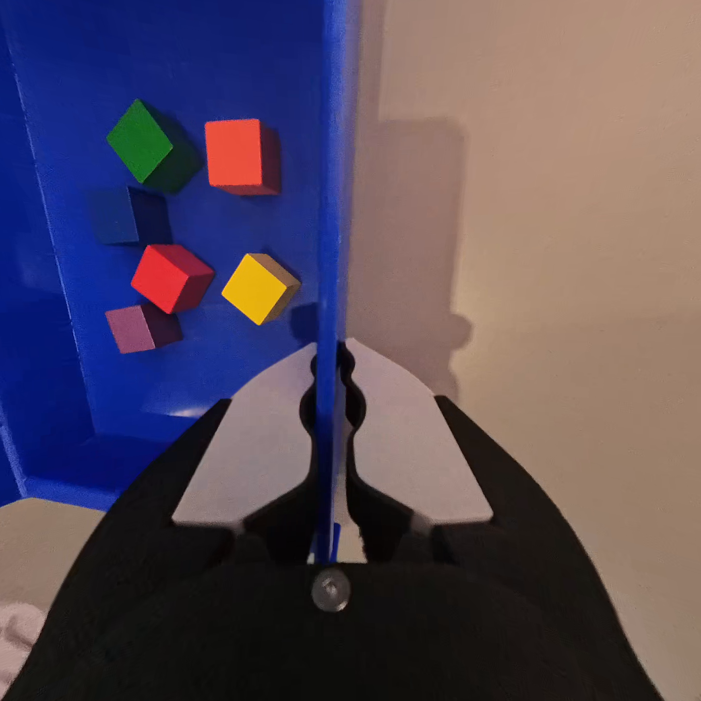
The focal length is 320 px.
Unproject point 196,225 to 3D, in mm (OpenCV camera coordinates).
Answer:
(-86, -68, 179)

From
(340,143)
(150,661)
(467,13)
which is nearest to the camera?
(150,661)

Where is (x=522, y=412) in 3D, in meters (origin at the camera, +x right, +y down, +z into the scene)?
(0.095, 0.035, 0.184)

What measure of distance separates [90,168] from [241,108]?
0.309 ft

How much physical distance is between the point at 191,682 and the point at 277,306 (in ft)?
0.474

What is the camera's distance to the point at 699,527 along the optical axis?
187mm

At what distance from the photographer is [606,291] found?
0.163 m

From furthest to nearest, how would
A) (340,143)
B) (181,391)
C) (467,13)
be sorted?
(181,391), (467,13), (340,143)

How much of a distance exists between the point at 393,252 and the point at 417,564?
0.483 ft

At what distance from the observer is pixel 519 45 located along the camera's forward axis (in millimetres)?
144

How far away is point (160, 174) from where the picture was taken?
0.156 metres

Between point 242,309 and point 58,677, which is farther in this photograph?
point 242,309

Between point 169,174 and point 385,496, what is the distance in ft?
0.583

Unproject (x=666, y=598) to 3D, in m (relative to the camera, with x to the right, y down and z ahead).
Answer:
(0.193, 0.152, 0.201)

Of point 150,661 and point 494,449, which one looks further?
point 494,449

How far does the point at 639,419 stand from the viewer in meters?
0.176

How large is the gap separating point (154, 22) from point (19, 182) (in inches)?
4.36

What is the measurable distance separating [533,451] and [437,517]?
155 mm

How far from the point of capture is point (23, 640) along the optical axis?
0.345 m

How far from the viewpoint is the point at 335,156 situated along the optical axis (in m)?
0.079

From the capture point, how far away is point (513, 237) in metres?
0.162

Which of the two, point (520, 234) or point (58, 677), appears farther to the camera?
point (520, 234)

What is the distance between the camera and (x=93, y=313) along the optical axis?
20.2 cm
